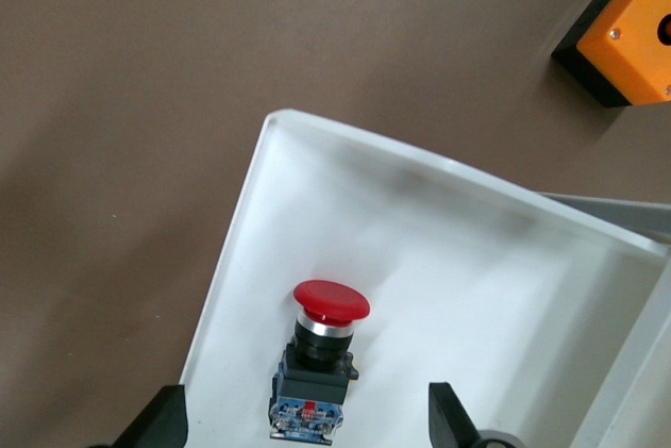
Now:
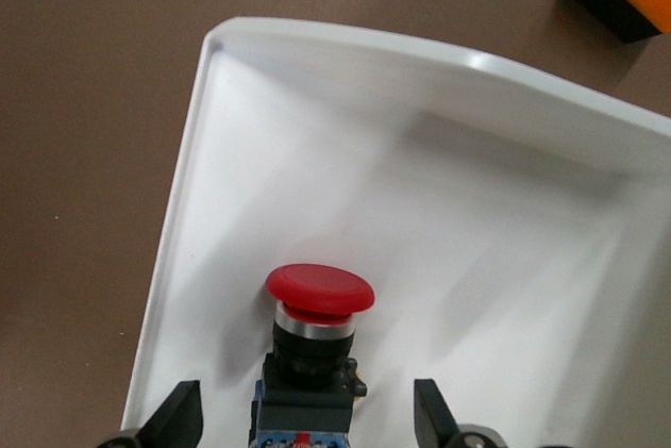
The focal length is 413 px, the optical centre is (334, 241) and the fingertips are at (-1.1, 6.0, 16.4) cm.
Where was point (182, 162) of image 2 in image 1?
[240, 203]
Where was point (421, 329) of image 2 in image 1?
[405, 335]
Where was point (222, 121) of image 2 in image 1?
[271, 173]
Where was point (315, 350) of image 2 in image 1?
[324, 344]
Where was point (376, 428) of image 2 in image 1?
[364, 403]
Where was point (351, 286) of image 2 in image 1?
[354, 301]
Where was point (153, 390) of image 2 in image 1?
[202, 361]
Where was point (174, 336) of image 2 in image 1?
[222, 324]
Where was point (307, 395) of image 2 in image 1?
[318, 375]
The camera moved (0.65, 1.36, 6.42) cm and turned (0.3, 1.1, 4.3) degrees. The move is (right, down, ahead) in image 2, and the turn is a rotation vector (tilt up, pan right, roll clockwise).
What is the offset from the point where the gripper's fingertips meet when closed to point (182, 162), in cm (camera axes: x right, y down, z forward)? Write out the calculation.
In image 1: (240, 203)
Lens distortion: small
With the camera's turn undone = (240, 203) rotated by (-0.3, -1.1, -4.3) degrees = (229, 212)
Parallax in y = 212 − 162 = 50 px
Pixels from centre = 212 − 241 = -29 px
Depth = (focal length × move down − pixels from centre × move ahead) ÷ parallax = (413 × 1.36 − (-29) × 6.42) ÷ 50 = (561.68 − (-186.18)) ÷ 50 = 747.86 ÷ 50 = 15.0 cm
Right of the camera = (x − centre x) × depth ÷ focal length = (182 − 334) × 15.0 ÷ 413 = -5.5 cm
Down from the camera = (y − centre y) × depth ÷ focal length = (162 − 241) × 15.0 ÷ 413 = -2.9 cm
Offset = (right, down, depth) − fingertips = (-5.5, -2.9, 15.0) − (-1.1, 6.0, 16.4) = (-4.4, -8.9, -1.4) cm
Between the fingers? no
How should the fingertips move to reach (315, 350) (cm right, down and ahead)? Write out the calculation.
In image 1: (324, 344)
Lens distortion: small
With the camera's turn undone = (324, 344) rotated by (-0.3, -1.1, -4.3) degrees = (324, 347)
Parallax in x = 324 − 315 = 9 px, too small to triangulate
Depth by eye ≈ 14.4 cm
Right of the camera = (x − centre x) × depth ÷ focal length = (315 − 334) × 14.4 ÷ 413 = -0.7 cm
Down from the camera = (y − centre y) × depth ÷ focal length = (350 − 241) × 14.4 ÷ 413 = 3.8 cm
Offset = (right, down, depth) − fingertips = (-0.7, 3.8, 14.4) − (-1.1, 6.0, 16.4) = (0.4, -2.2, -2.0) cm
Between the fingers? no
